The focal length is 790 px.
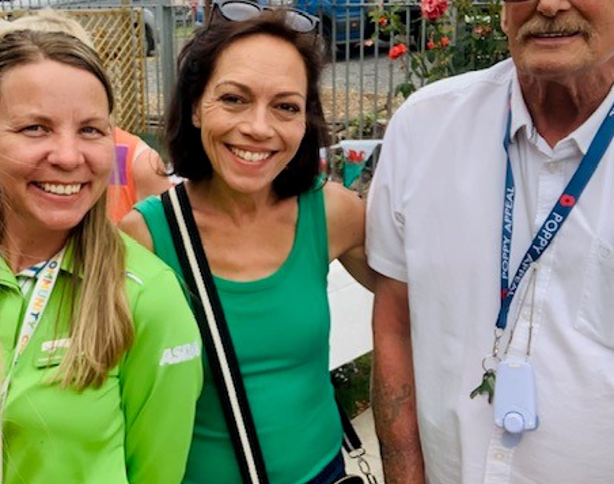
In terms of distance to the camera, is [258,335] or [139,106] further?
[139,106]

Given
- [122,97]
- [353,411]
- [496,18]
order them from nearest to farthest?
[353,411]
[496,18]
[122,97]

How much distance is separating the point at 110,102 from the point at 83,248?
0.39m

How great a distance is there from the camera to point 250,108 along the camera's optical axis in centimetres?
208

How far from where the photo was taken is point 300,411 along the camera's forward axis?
2087mm

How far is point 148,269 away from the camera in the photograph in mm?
1830

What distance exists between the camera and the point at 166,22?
904 cm

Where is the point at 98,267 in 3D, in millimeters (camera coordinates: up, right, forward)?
(-57, -468, 1747)

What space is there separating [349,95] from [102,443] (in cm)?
702

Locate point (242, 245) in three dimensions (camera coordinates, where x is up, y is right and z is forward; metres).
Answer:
(-0.01, -0.17, 2.12)

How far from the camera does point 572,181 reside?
1807mm

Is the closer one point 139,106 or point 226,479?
point 226,479

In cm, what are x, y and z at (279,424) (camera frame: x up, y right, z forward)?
(-47, -7, 204)

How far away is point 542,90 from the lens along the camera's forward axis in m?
1.87

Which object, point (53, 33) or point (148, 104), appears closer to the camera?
point (53, 33)

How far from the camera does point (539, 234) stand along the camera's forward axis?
1.83 meters

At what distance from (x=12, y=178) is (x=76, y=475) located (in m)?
0.67

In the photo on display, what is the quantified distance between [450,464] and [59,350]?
1.01 metres

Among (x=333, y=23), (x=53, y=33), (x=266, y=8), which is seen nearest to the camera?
(x=53, y=33)

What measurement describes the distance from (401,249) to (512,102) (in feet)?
1.56

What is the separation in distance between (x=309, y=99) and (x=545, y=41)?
0.74m

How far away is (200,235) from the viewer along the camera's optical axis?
209 centimetres

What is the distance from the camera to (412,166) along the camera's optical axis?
205cm
